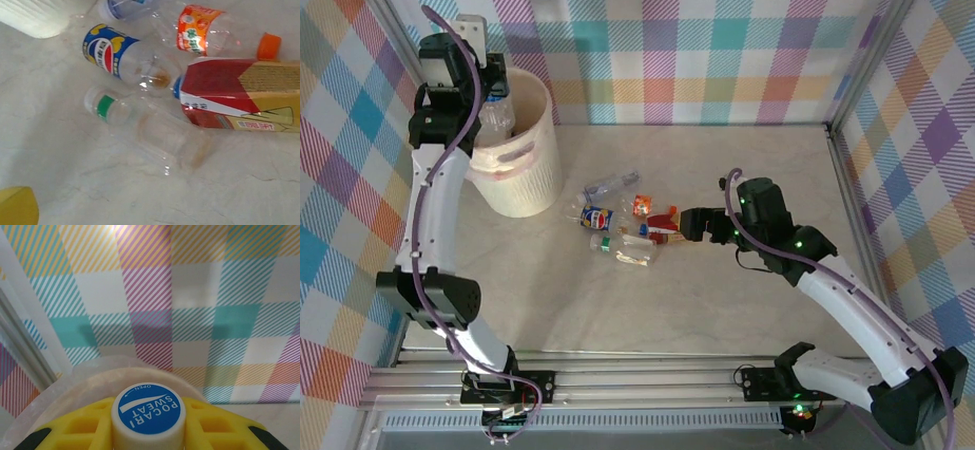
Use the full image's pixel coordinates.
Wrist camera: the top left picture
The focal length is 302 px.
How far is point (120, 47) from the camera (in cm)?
36.8
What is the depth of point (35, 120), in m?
0.475
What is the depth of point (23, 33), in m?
0.576
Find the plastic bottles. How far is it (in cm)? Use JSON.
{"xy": [246, 98], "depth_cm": 27.2}
